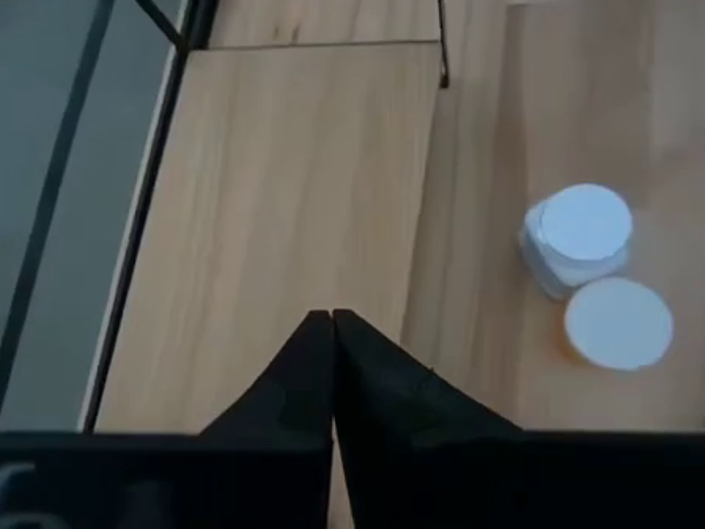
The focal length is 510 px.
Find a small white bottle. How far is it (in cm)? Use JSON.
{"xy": [578, 224], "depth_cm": 24.2}
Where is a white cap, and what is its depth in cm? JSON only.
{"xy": [620, 321], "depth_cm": 24.1}
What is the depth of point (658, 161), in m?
0.313
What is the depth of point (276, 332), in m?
0.320
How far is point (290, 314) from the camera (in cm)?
32.0
